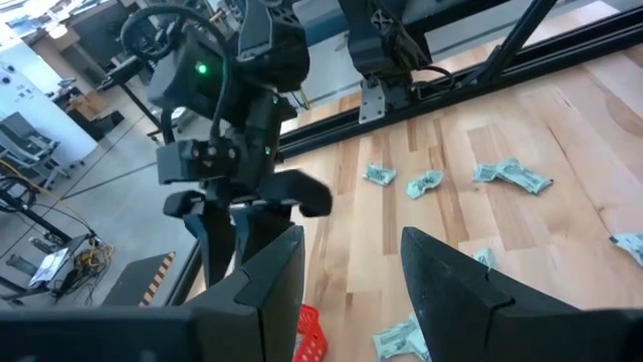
<question>you need to point at the red latticed basket at (311, 346) - up or down in your camera picture?</question>
<answer>down</answer>
<question>How far is the red latticed basket at (311, 346) from me, looking through this camera in cm? Roughly is fine. Number only.</question>
<answer>31</answer>
<question>Estimate the left/right move needed to align the gripper with the red latticed basket at (311, 346). Measure in cm. Roughly is fine.</question>
<answer>2 left</answer>
